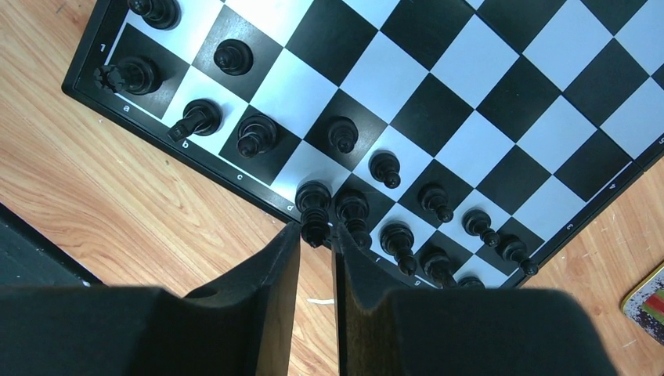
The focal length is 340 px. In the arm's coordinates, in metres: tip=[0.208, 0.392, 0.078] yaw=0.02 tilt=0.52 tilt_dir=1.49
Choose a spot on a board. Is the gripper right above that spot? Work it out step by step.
Board: pixel (503, 90)
Going straight down, the gripper lands at: (314, 208)
Gap right in the picture ≈ 0.096 m
Gap up in the picture ≈ 0.057 m
Picture right, in the arm's axes = (cos(yaw), sin(yaw)) = (cos(0.02), sin(0.02)) = (1.000, 0.020)
Picture up, in the arm's axes = (-sin(yaw), cos(yaw)) = (-0.020, 1.000)
Move = gap right * picture right + gap up * picture up = 0.096 * (1.000, 0.020) + 0.057 * (-0.020, 1.000) = (0.095, 0.059) m
Goal = tip + move = (0.208, 0.392) + (0.095, 0.059) = (0.303, 0.451) m
Length of the move = sqrt(0.095^2 + 0.059^2) = 0.112 m
Lined up (within 0.02 m)? 0.112 >= 0.02, so no
